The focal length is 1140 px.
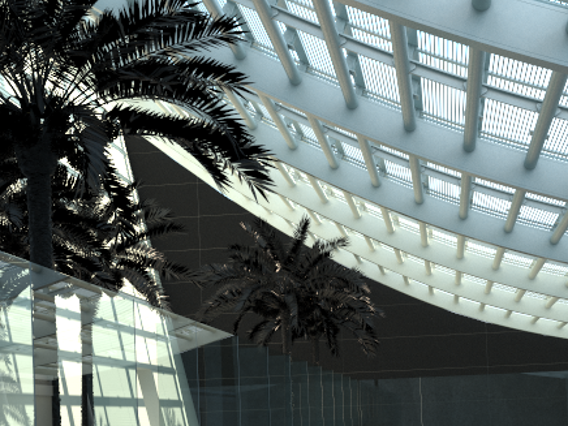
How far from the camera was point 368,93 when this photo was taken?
18.0 meters

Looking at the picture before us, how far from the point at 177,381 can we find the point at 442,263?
1709 centimetres

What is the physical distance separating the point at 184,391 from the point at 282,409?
7951 millimetres

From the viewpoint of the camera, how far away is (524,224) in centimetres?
2313

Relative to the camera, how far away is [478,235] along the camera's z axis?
23.2 meters

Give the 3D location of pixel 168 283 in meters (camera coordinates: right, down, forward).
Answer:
(-4.35, 2.70, 43.32)

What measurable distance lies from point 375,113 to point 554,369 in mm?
25508

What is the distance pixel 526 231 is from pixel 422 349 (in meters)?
19.0

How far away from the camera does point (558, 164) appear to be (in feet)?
56.4

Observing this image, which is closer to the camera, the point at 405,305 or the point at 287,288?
the point at 287,288

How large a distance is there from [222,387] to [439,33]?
626cm

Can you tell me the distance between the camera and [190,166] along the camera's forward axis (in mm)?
43424

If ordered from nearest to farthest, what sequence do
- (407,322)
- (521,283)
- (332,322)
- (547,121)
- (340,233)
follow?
(547,121) → (521,283) → (340,233) → (332,322) → (407,322)

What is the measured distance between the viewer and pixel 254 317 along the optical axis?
42617mm

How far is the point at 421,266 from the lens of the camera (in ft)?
116

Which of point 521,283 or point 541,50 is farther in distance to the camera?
point 521,283

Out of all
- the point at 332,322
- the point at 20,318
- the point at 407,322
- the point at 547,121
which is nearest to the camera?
the point at 20,318

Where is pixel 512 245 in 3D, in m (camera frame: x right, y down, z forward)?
(4.66, 0.67, 23.09)

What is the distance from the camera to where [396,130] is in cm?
1762

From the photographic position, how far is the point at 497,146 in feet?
57.0

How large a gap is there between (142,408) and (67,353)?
231cm

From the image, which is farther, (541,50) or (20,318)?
(541,50)

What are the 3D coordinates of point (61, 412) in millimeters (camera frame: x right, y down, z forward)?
(-1786, 1603, 9095)
